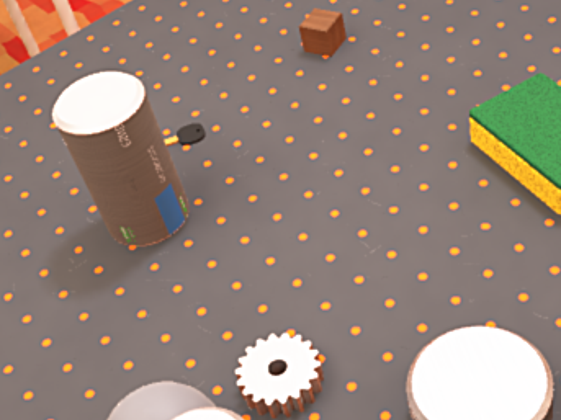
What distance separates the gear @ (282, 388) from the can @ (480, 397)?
12.6 cm
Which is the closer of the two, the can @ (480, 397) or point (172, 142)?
the can @ (480, 397)
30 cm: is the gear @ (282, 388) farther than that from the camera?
yes
